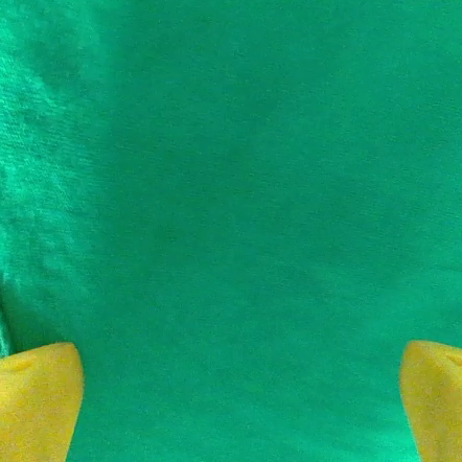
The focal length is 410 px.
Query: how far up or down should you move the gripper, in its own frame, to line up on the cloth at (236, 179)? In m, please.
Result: Up by 0.038 m.
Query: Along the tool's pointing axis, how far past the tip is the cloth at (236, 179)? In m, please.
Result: Approximately 0.018 m.
